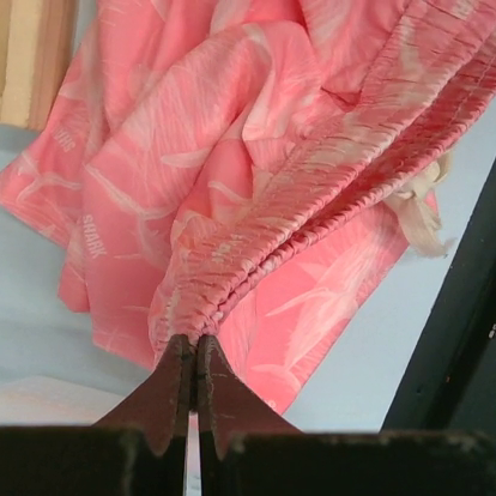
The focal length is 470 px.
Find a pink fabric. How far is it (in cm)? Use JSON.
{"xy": [227, 143], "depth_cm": 23.0}
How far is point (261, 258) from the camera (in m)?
0.16
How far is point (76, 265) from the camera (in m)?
0.28
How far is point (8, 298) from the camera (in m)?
0.33
